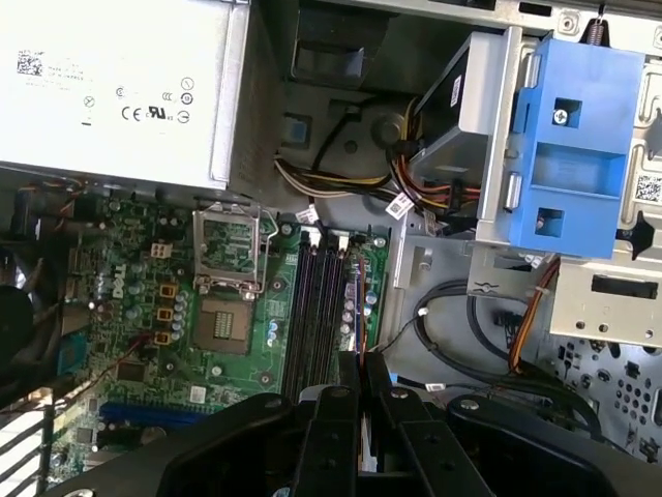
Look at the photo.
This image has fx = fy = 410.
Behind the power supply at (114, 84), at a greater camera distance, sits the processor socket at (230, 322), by 14.9 centimetres.
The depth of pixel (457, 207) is 28.8 centimetres.
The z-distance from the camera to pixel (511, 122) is 16.8 centimetres.
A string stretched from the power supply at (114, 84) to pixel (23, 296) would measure 14.1 centimetres.
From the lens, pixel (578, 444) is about 8.8 centimetres away.
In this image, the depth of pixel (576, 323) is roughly 17.3 centimetres.
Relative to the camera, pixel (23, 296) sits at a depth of 22.8 centimetres.
